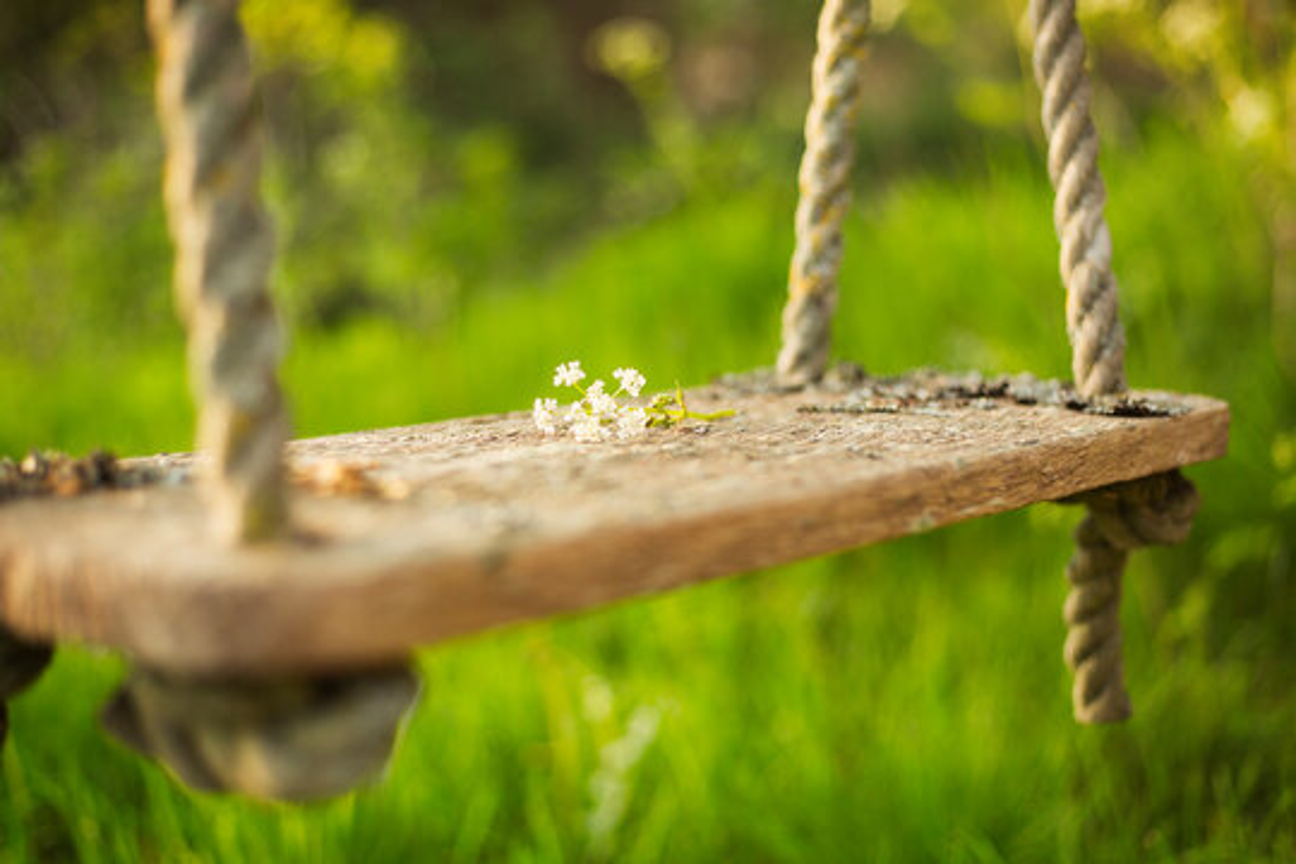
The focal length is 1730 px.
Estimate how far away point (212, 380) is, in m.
0.517
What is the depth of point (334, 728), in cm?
52.1
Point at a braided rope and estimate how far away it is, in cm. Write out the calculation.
Pixel: (265, 730)
Endpoints: (106, 728), (397, 730)
Size in pixels = √((397 − 106)² + (730 − 728)²) = 291 px
True size ≈ 8.8 cm
Depth = focal length × true size ÷ size in pixels = 1730 × 8.8 ÷ 291 = 52.3 cm
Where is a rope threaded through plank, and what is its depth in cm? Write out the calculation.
Pixel: (1102, 582)
Endpoints: (1076, 718), (1146, 478)
Size in pixels = √((1146 − 1076)² + (718 − 478)²) = 250 px
True size ≈ 12.0 cm
Depth = focal length × true size ÷ size in pixels = 1730 × 12.0 ÷ 250 = 83.0 cm
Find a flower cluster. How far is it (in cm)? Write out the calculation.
Pixel: (610, 406)
Endpoints: (536, 406), (730, 411)
Size in pixels = √((730 − 536)² + (411 − 406)²) = 194 px
True size ≈ 8.0 cm
Depth = focal length × true size ÷ size in pixels = 1730 × 8.0 ÷ 194 = 71.3 cm
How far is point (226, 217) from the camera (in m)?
0.515
